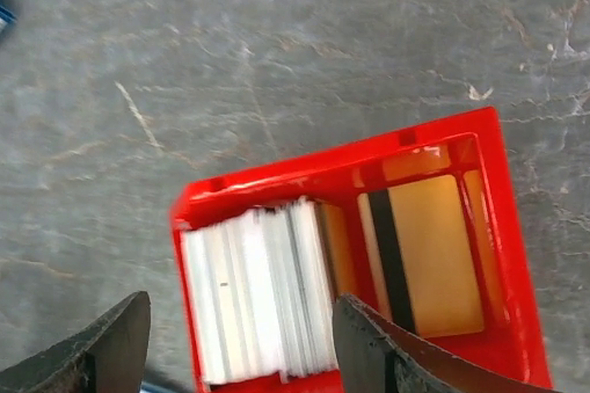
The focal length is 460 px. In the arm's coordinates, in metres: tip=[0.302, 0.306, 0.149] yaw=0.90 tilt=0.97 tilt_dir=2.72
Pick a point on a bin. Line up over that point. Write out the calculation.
Bin: at (341, 155)
Going straight down, the gripper lands at: (299, 290)
Offset right in the picture ~ 0.025 m
Offset up in the picture ~ 0.062 m
Picture right, in the arm's axes = (cos(yaw), sin(yaw)) = (cos(0.90), sin(0.90)) = (0.622, 0.783)
Picture up, in the arm's axes = (-sin(yaw), cos(yaw)) = (-0.783, 0.622)
Move = offset right * picture right + offset up * picture up = 0.025 * (0.622, 0.783) + 0.062 * (-0.783, 0.622) = (-0.033, 0.058) m
New position = tip + move = (0.302, 0.306) + (-0.033, 0.058) = (0.269, 0.364) m
Length of the move = sqrt((-0.033)**2 + 0.058**2) = 0.067 m
Lined up to begin with (within 0.02 m)? 0.067 >= 0.02, so no
